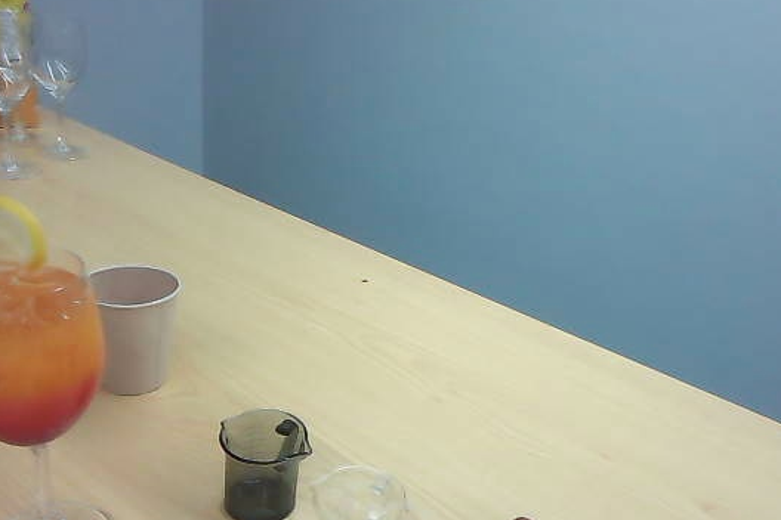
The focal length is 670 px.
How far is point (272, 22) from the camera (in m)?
2.019
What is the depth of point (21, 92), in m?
0.942
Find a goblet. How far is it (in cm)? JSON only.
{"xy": [31, 358], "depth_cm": 33.7}
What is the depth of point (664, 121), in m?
1.564
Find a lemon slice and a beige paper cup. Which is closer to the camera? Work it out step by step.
Lemon slice: at (5, 231), depth ≈ 35.6 cm
Beige paper cup: at (136, 327), depth ≈ 54.1 cm
Compare the depths: 35.6 < 54.1
Closer to the camera: lemon slice
